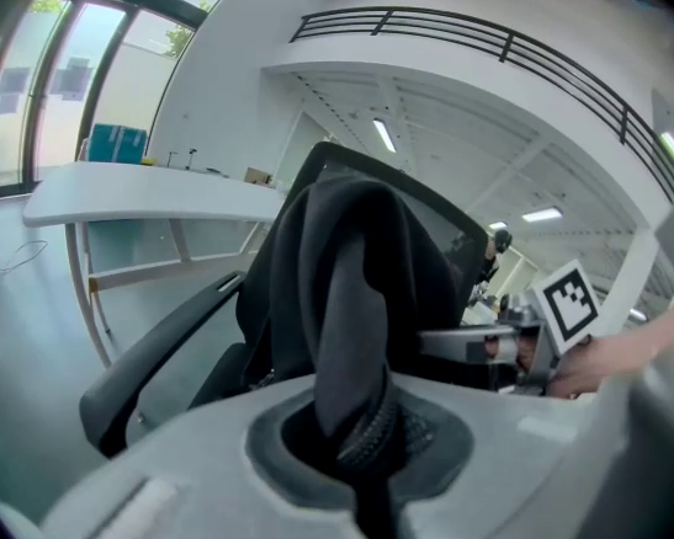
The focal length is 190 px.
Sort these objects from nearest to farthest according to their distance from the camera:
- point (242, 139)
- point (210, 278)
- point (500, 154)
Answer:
point (210, 278)
point (500, 154)
point (242, 139)

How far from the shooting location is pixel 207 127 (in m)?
2.03

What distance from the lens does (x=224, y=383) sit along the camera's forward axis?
33.0 cm

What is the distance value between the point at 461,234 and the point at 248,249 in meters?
0.88

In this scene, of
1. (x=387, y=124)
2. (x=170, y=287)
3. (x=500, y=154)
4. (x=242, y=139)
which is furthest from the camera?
(x=387, y=124)

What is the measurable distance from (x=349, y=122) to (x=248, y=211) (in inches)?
187.47

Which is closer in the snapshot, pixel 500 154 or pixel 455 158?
pixel 500 154

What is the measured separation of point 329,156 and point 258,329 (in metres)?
0.40

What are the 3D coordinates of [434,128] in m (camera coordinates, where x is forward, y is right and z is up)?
(2.416, 1.552, 2.323)

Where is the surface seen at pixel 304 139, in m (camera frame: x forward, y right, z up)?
(3.604, -0.710, 2.838)

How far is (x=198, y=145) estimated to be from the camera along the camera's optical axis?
208.3 centimetres

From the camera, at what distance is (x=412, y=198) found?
401mm

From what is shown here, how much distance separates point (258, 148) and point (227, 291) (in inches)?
142.16

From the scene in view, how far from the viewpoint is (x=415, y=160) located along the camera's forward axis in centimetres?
397.5

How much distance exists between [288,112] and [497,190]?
4.35 meters

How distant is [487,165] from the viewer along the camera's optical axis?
244.3cm

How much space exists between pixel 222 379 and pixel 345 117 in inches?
197.20

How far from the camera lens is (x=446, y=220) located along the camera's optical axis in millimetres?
401

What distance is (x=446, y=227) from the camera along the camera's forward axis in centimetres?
39.9

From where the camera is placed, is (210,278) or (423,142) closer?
(210,278)

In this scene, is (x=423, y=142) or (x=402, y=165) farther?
(x=402, y=165)

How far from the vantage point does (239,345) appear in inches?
17.21

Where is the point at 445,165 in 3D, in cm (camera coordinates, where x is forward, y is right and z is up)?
(341.2, 232.2, 229.3)
